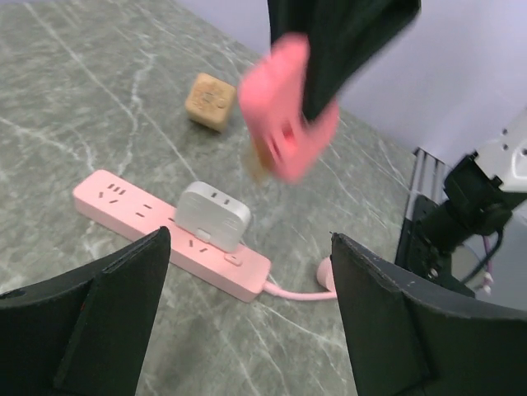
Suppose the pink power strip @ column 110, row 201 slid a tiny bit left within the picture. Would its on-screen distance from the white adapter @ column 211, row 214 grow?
yes
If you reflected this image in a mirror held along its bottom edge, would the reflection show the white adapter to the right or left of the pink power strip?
right
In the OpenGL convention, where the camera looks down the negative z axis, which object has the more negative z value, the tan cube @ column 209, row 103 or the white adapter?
the tan cube
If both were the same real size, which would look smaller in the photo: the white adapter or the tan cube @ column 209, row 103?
the tan cube
